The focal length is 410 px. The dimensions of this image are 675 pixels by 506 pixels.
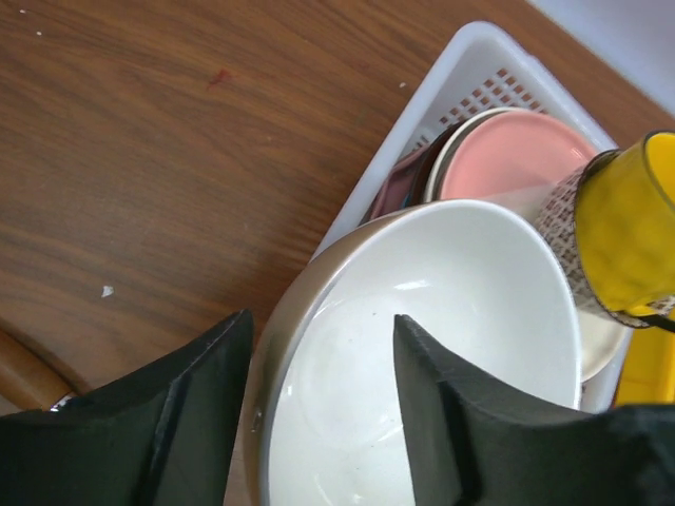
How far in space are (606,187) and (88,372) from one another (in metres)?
0.35

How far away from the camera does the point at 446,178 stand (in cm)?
27.5

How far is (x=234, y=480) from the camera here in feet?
0.99

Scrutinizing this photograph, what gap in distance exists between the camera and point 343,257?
0.14 metres

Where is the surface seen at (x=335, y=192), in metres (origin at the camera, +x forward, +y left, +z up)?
(0.364, 0.007, 0.057)

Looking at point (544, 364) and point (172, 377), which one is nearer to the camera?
point (172, 377)

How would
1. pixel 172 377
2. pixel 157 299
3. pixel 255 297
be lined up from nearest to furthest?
1. pixel 172 377
2. pixel 157 299
3. pixel 255 297

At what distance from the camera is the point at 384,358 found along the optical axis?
241 millimetres

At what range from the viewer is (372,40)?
401 millimetres

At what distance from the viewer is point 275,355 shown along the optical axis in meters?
0.13

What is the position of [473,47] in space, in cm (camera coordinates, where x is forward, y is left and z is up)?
(31.9, -10.1, 16.3)

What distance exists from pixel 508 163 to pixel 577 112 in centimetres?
10.2

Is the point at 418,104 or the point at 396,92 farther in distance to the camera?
the point at 396,92

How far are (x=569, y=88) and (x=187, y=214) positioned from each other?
0.49 meters

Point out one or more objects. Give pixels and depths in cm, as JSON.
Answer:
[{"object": "bin", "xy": [474, 74], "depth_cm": 34.5}, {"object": "table", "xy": [157, 136], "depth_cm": 31.0}, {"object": "yellow mug", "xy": [633, 228], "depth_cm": 22.0}, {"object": "plates", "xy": [517, 154], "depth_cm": 31.2}]

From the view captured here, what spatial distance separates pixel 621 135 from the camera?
1.794 feet

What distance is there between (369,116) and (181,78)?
0.17 metres

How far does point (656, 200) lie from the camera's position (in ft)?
0.68
